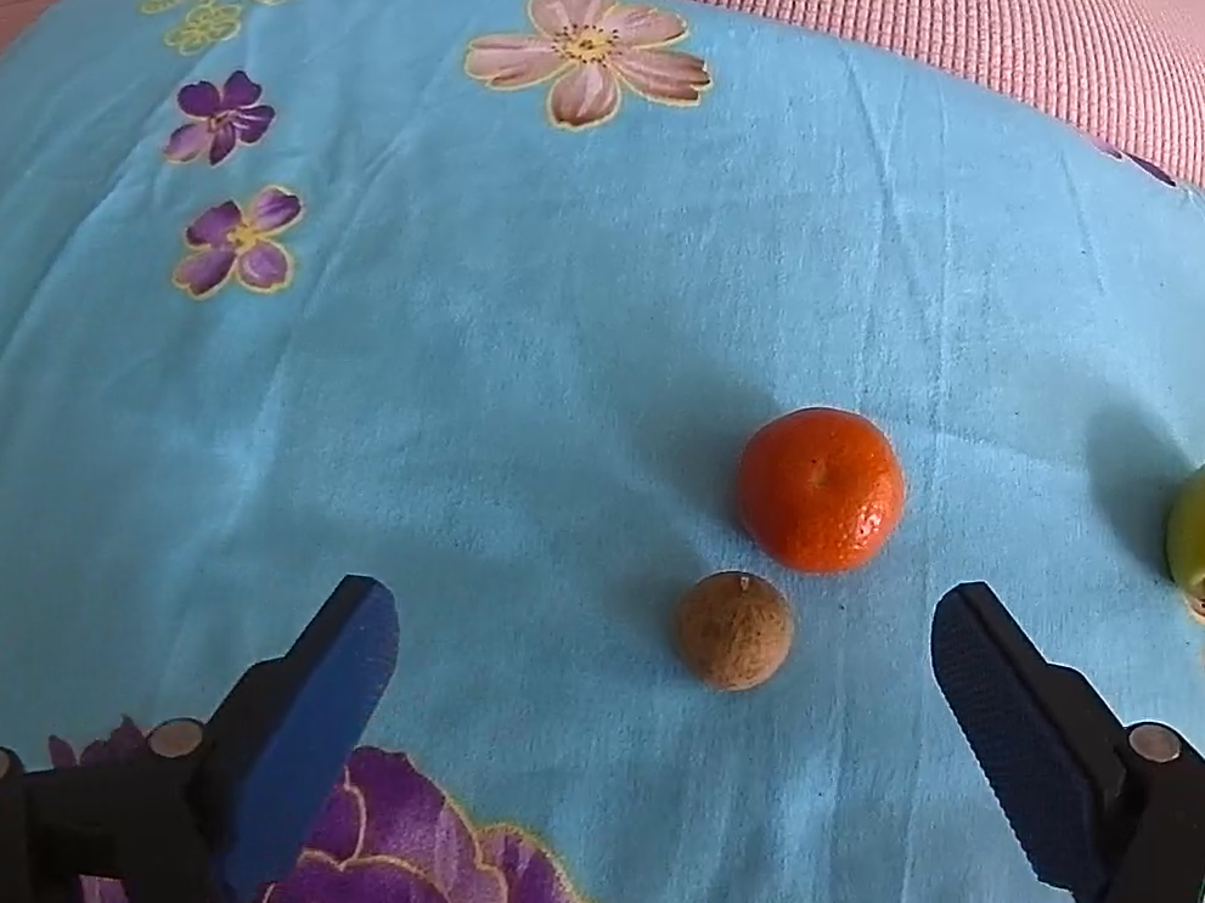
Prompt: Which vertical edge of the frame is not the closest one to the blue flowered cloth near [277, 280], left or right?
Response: right

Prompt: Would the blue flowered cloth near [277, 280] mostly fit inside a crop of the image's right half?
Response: no

